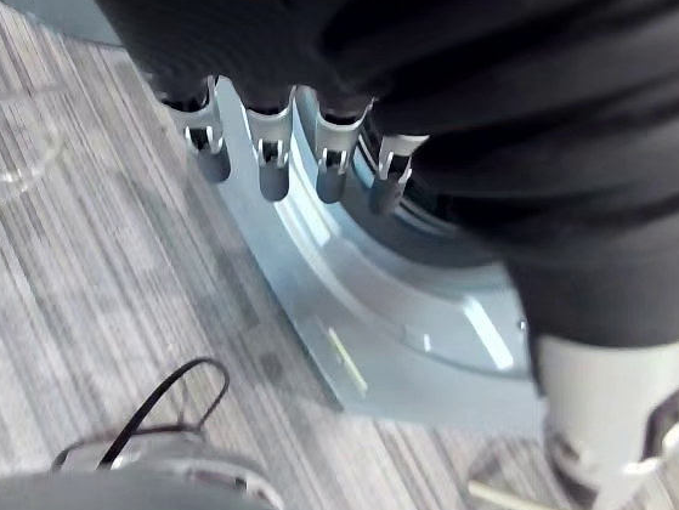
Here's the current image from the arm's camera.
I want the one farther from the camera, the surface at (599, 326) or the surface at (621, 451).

The surface at (621, 451).

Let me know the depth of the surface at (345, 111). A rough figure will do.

10 cm.

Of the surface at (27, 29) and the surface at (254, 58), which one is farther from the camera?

The surface at (27, 29).

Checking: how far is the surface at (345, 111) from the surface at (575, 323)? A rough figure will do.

10 cm.

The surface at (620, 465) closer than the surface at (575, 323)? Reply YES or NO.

NO.

